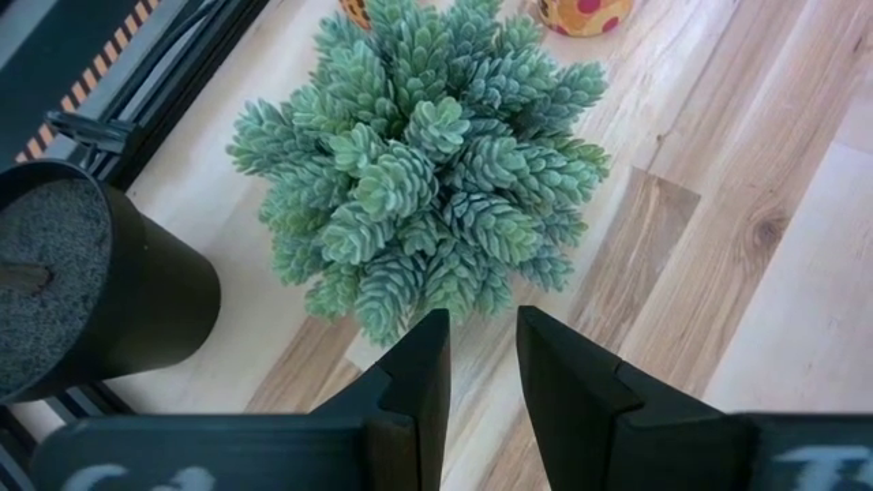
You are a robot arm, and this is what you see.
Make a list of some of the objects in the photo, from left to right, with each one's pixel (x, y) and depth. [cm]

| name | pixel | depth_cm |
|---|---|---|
| black plant pot | [157, 302] | 23.3 |
| green succulent plant | [428, 157] | 14.5 |

